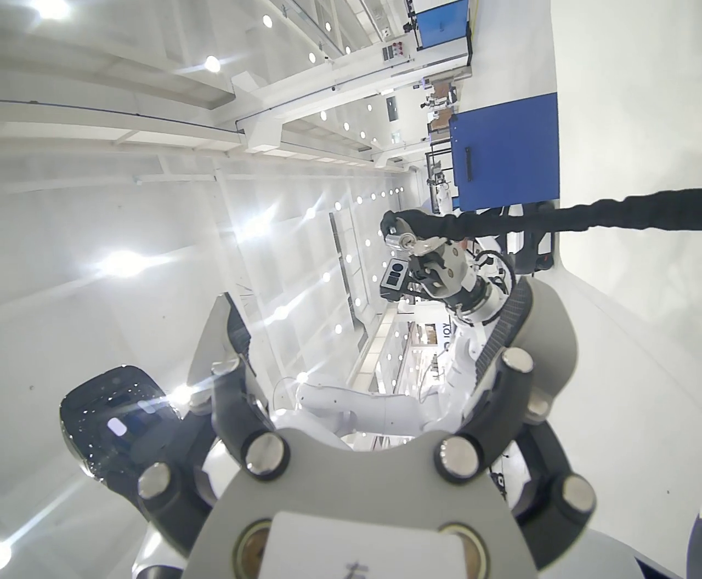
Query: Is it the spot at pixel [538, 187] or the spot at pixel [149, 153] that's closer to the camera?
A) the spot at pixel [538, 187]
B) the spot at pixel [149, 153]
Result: A) the spot at pixel [538, 187]
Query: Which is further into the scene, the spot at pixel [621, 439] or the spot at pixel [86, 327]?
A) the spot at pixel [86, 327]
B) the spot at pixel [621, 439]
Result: A) the spot at pixel [86, 327]
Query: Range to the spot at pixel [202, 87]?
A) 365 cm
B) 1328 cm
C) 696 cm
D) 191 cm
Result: A) 365 cm
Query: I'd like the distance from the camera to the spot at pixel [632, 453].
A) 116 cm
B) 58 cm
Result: A) 116 cm
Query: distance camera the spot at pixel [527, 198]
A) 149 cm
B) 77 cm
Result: A) 149 cm
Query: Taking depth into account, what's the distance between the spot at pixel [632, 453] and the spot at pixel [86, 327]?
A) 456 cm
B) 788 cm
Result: A) 456 cm
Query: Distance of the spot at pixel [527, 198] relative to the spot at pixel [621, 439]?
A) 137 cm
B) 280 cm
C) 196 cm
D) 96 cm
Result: A) 137 cm
